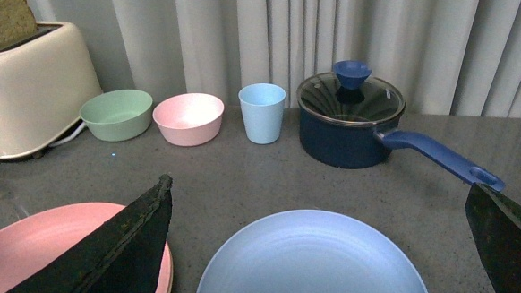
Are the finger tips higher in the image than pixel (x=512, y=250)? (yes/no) Yes
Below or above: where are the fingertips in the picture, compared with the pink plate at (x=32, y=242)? Above
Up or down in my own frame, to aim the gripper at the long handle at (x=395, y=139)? Down
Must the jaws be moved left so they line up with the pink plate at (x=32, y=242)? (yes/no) Yes
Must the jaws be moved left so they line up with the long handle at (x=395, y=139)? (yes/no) No
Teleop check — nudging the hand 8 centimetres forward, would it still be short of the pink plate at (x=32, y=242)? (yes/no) Yes
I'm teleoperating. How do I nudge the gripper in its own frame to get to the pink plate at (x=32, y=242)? 292 millimetres left, 252 millimetres down, 191 millimetres forward
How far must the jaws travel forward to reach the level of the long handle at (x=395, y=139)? 316 millimetres
